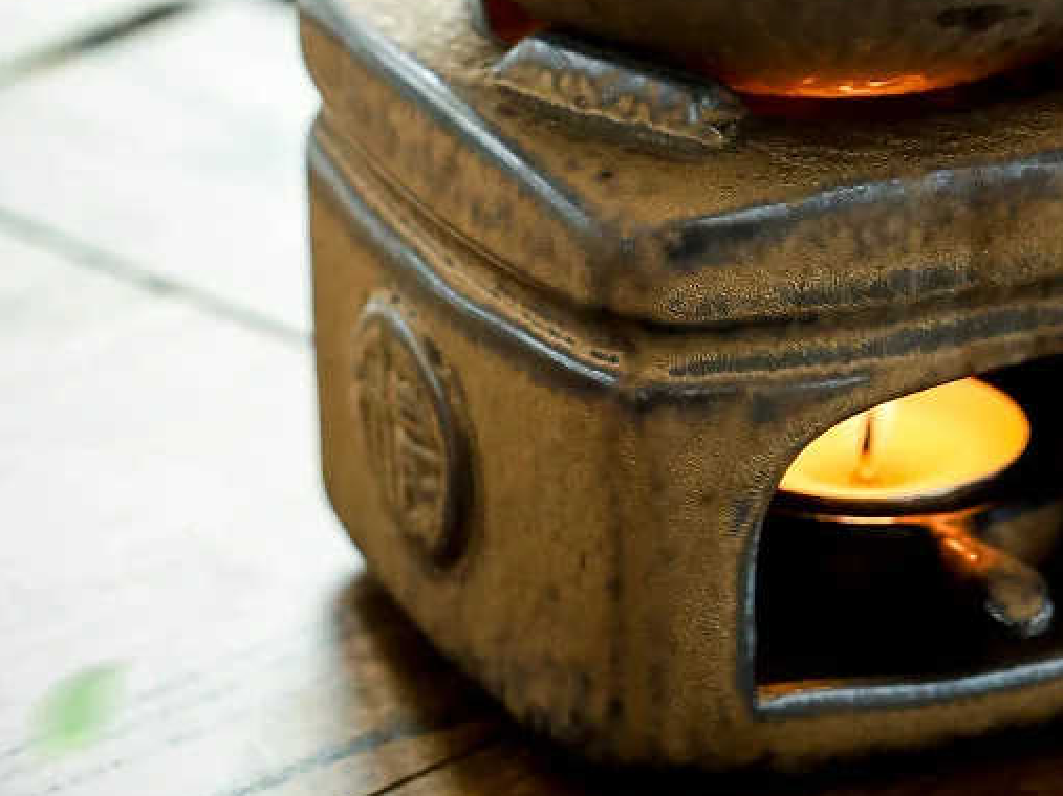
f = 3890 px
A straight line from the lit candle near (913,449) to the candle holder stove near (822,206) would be 6.6 centimeters long.
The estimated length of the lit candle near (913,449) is 3.7 centimeters.
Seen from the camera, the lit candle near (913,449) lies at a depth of 56.3 centimeters.
